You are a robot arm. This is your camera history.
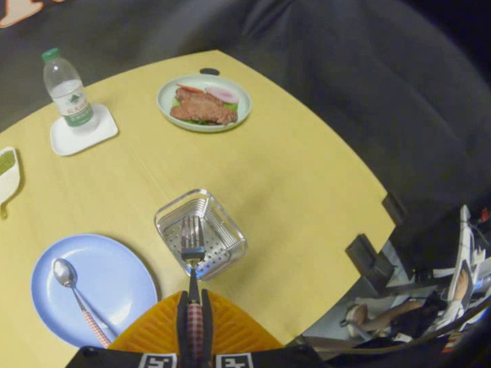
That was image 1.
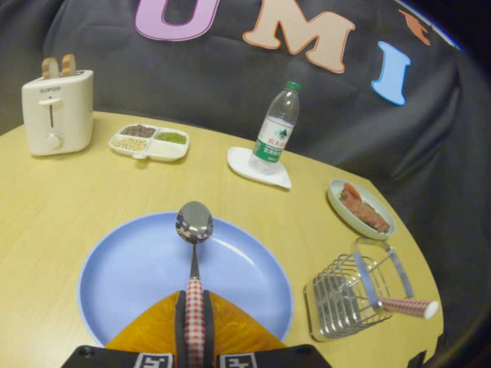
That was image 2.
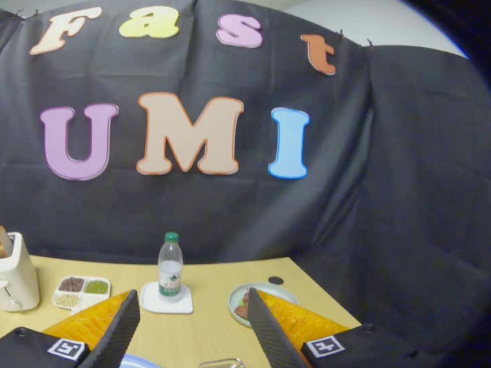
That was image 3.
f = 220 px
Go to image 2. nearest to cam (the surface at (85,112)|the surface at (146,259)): surface at (146,259)
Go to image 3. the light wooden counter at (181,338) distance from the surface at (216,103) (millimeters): 818
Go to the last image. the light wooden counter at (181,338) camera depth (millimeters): 366
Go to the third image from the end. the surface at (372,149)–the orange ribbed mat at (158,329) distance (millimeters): 776
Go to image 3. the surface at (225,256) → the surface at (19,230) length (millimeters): 898
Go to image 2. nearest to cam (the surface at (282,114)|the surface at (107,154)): surface at (107,154)
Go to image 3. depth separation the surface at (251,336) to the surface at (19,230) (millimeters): 116
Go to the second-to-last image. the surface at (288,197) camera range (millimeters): 445
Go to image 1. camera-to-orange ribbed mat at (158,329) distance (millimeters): 76
